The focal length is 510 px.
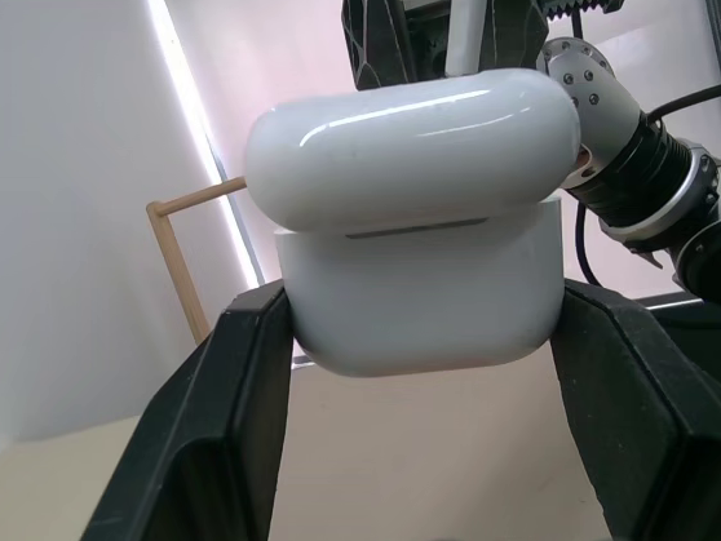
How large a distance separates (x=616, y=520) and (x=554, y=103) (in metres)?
0.06

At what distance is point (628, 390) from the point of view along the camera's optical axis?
6.6 cm

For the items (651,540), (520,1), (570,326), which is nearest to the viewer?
(651,540)

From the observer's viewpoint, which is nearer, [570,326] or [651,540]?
[651,540]

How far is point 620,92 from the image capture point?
26.2 cm

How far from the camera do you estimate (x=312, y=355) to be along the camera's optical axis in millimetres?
93

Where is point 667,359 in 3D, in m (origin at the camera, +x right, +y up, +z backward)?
(0.040, -0.012, -0.065)

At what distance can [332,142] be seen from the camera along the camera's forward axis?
7.0 centimetres

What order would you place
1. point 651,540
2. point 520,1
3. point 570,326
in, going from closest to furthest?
point 651,540
point 570,326
point 520,1

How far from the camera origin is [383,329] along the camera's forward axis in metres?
0.09

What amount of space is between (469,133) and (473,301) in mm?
30

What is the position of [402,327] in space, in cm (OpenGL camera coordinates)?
(0.7, -1.0, -8.8)

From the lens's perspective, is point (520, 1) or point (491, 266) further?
point (520, 1)

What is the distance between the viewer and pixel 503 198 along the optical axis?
7.3 cm

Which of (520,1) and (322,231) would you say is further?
(520,1)

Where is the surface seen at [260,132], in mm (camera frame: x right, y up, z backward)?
(-14, 20, -73)

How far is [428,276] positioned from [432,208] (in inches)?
0.59

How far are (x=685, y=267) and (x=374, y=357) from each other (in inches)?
11.16

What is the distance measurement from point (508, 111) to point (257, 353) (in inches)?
1.88

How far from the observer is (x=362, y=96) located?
0.242 feet

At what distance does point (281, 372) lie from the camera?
87 mm

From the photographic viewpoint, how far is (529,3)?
114mm

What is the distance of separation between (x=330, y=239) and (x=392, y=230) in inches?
0.41
